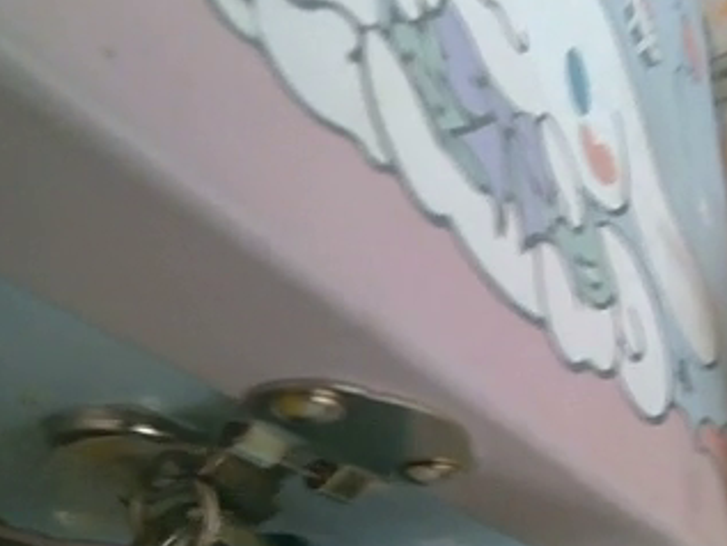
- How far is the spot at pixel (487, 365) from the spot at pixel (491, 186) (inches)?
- ~0.6 inches
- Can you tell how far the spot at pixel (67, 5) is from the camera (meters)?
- ~0.044 meters
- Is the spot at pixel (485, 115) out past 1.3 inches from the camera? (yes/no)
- yes
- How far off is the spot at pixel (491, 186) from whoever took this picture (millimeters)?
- ~71 millimeters
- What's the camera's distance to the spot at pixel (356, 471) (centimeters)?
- ~7.0 centimeters
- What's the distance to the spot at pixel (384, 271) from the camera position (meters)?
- ~0.056 meters
